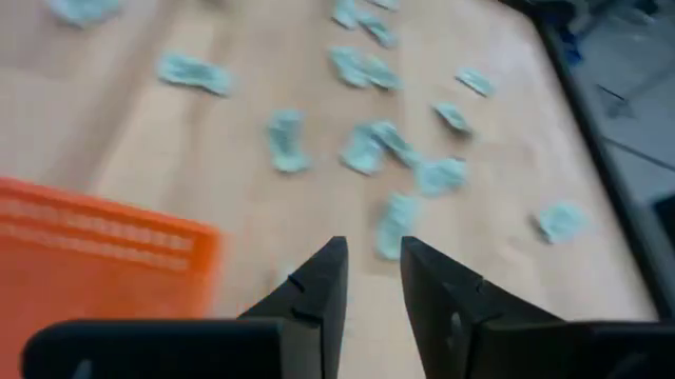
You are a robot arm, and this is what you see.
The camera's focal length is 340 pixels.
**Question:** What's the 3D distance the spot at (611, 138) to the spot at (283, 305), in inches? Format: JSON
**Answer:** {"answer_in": 124.2}

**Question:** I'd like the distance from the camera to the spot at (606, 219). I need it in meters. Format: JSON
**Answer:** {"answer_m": 0.417}

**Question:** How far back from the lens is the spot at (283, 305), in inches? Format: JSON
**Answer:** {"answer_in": 2.5}

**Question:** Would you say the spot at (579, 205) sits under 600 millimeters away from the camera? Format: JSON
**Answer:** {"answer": true}

